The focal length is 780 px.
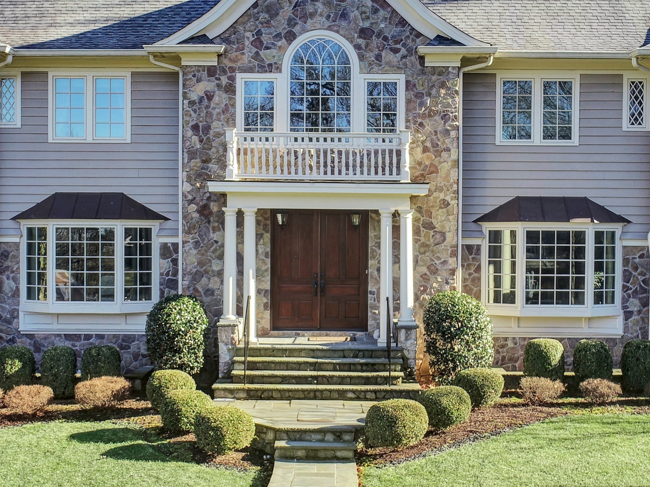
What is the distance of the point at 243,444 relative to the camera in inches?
390

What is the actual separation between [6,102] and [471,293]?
31.2 ft

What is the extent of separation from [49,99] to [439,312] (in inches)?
325

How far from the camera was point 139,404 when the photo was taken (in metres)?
12.7

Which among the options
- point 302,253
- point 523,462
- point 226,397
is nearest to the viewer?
point 523,462

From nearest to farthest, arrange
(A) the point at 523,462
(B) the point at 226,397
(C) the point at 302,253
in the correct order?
(A) the point at 523,462
(B) the point at 226,397
(C) the point at 302,253

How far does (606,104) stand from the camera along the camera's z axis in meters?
14.9

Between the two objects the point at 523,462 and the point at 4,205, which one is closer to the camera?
the point at 523,462

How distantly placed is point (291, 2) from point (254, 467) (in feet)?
27.5

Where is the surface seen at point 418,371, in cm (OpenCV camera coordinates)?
(165, 225, 1373)

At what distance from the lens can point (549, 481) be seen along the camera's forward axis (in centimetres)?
851

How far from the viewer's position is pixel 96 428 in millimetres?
10887

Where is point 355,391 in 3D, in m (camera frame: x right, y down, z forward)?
(0.47, 2.29, 12.02)

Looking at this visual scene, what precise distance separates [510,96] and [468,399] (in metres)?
6.69

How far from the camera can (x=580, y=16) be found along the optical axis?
15.7 meters

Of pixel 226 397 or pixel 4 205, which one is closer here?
pixel 226 397

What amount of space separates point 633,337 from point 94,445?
998cm

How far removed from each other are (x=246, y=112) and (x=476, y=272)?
5.25 meters

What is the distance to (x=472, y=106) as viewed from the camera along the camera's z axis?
48.9 feet

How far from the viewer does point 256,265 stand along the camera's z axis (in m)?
14.1

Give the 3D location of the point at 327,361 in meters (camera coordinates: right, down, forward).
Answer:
(0.04, 1.90, 12.56)

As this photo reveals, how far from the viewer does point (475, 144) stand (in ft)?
48.9

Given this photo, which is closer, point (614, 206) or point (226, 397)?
point (226, 397)
